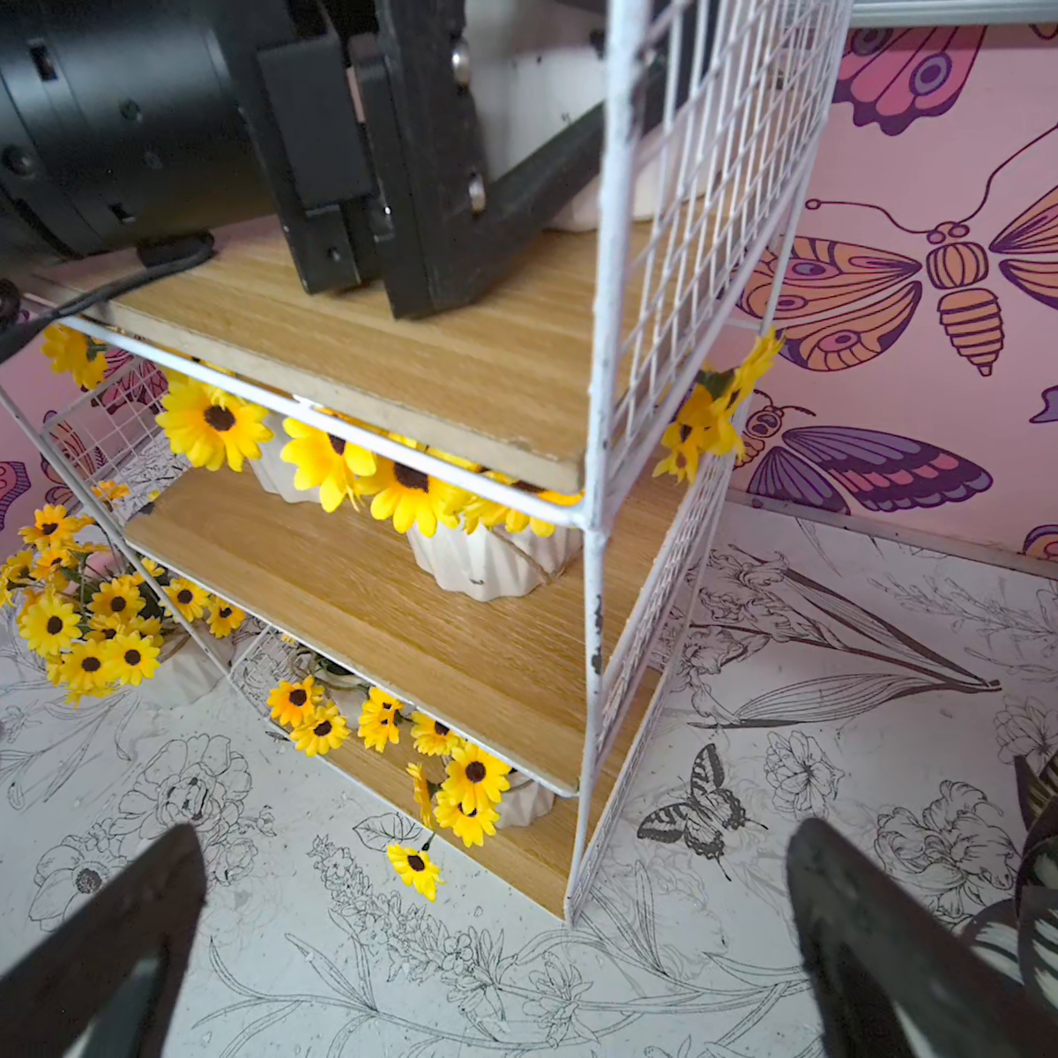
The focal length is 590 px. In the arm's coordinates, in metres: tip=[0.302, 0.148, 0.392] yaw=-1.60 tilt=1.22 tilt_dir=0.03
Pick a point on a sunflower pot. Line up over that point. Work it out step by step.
Sunflower pot: pixel (488, 563)
Going straight down, the gripper lands at: (576, 1051)
Offset right in the image ~ -0.018 m
Offset up in the image ~ 0.134 m
Image right, in the arm's axes = (cos(yaw), sin(yaw)) = (cos(-1.60), sin(-1.60)) = (-0.029, -1.000)
Image up, in the arm's axes = (-sin(yaw), cos(yaw)) = (1.000, -0.029)
Move = offset right * image right + offset up * image up = -0.018 * (-0.029, -1.000) + 0.134 * (1.000, -0.029) = (0.135, 0.014) m
Goal = tip + move = (0.302, 0.148) + (0.135, 0.014) = (0.437, 0.162) m
Length of the move = sqrt(0.135**2 + 0.014**2) = 0.136 m
Lined up to begin with (within 0.02 m)? 0.136 >= 0.02, so no
